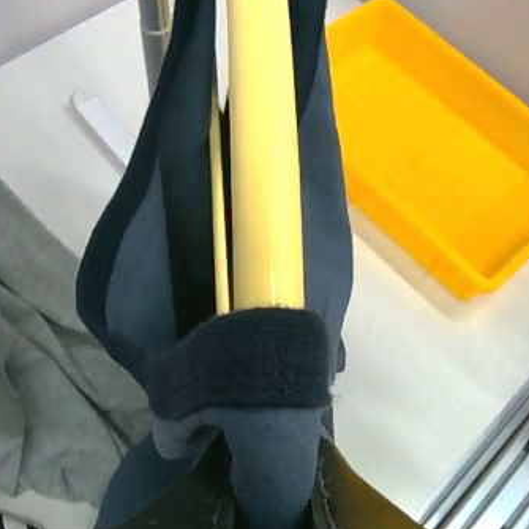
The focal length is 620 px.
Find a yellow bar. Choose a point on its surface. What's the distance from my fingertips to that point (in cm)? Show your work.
Where the fingertips would meet: at (274, 427), depth: about 14.9 cm
Yellow bar: at (264, 111), depth: about 10.3 cm
Forward = object depth - fingertip depth = 10.3 - 14.9 = -4.6 cm
Right of the fingertips: about -0.2 cm
Down from the fingertips: about -5.9 cm
Straight-line distance = sqrt(forward^2 + right^2 + down^2) = sqrt((-4.6)^2 + (-0.2)^2 + (-5.9)^2) = 7.5 cm
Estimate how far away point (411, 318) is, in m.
0.682
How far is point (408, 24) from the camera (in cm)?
79.0
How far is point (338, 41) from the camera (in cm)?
79.0
